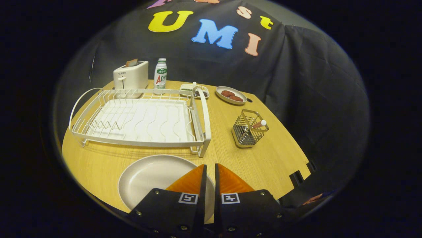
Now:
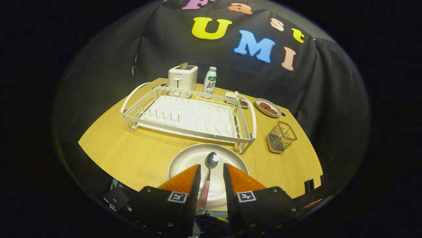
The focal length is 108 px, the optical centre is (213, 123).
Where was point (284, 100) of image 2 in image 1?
[249, 86]
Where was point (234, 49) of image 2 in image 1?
[192, 39]
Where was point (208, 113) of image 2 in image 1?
[158, 111]
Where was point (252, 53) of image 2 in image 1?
[211, 41]
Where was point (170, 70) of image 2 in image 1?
[115, 71]
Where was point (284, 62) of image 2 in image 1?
[247, 48]
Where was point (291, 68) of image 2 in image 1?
[255, 54]
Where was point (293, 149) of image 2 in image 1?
[267, 140]
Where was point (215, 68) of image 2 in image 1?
[164, 60]
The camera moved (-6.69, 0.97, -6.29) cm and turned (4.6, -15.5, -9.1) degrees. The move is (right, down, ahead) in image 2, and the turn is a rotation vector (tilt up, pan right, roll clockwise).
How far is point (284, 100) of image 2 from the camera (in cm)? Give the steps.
Same point in image 1: (249, 86)
Lens distortion: too large to triangulate
Estimated depth ≈ 90.9 cm
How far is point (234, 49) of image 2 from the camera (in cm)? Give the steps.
Same point in image 1: (192, 39)
Lens distortion: too large to triangulate
Estimated depth ≈ 63.9 cm
